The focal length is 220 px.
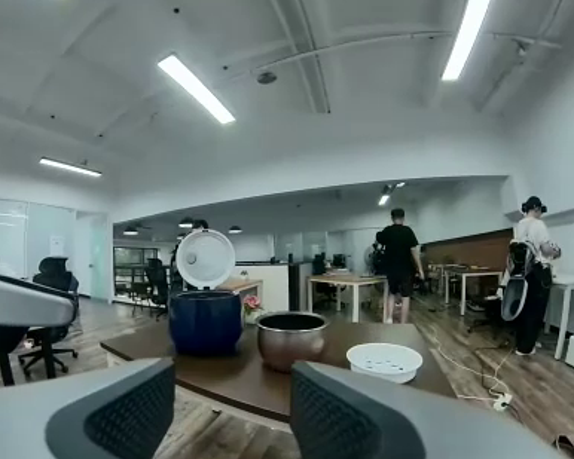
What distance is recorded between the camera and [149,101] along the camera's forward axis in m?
2.978

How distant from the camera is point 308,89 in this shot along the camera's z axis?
3004mm

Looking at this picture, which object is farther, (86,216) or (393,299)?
(86,216)

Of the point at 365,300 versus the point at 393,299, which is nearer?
the point at 393,299

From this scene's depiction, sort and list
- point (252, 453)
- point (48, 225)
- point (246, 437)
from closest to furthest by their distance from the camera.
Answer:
1. point (252, 453)
2. point (246, 437)
3. point (48, 225)

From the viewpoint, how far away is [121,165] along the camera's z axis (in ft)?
15.688

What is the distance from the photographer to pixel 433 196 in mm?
5543

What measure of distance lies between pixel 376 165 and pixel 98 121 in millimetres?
4798

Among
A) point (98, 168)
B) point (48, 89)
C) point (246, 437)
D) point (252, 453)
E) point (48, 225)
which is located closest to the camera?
point (252, 453)

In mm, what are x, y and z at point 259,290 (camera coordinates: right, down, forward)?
(-418, 974, 3501)

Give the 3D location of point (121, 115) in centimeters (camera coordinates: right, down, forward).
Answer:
(-274.5, -211.0, 304.1)

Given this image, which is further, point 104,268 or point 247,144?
point 104,268

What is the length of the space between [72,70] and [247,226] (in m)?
5.243

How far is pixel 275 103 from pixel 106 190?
15.416ft

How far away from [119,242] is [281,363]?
6218 mm

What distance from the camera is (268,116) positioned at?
3788 mm

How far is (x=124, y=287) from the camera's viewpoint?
4.666 metres

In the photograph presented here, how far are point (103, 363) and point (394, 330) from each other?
2565mm

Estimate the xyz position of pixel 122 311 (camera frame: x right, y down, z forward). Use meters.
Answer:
(-3.334, 1.684, 3.632)

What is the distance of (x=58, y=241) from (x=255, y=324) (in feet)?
17.480

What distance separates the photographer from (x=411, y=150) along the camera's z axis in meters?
3.207

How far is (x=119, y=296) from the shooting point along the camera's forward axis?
14.991ft

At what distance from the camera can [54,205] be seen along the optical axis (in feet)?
10.838
